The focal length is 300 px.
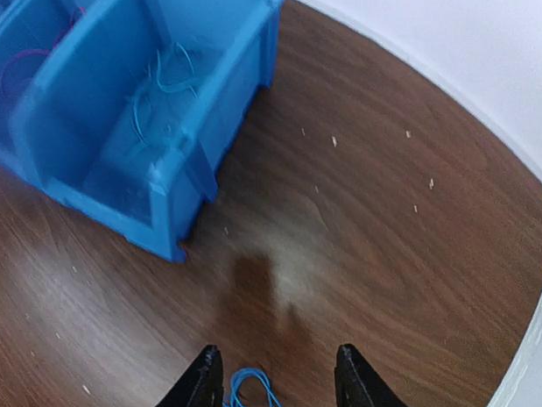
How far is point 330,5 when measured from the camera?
354mm

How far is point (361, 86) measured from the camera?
31.0 cm

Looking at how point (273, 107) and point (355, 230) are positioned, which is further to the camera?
point (273, 107)

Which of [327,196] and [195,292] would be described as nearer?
[195,292]

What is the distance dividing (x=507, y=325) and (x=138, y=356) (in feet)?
1.289

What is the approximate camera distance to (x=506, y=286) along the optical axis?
0.256 metres

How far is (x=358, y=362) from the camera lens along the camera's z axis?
0.076 m

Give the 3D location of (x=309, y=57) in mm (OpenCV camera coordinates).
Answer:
(45, -170, 318)

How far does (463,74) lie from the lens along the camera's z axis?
30.1 centimetres

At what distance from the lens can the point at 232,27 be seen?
0.263 meters

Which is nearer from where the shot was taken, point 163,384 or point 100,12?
point 100,12

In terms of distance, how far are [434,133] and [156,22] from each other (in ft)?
1.081

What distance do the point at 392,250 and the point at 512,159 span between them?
228 millimetres

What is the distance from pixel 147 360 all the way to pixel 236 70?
25.5cm

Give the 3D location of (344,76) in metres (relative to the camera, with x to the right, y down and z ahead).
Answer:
(0.084, -0.145, 0.312)

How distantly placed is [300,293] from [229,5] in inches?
10.78

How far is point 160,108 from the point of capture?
0.292m

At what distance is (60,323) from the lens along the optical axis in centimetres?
23.5

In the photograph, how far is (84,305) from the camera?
0.242 meters

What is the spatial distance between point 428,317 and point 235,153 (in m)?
0.249

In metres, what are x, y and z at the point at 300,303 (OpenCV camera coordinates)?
(0.026, 0.087, 0.251)

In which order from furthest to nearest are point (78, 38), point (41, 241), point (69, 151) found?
1. point (41, 241)
2. point (69, 151)
3. point (78, 38)

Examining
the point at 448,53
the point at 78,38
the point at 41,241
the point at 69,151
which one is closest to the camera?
the point at 78,38
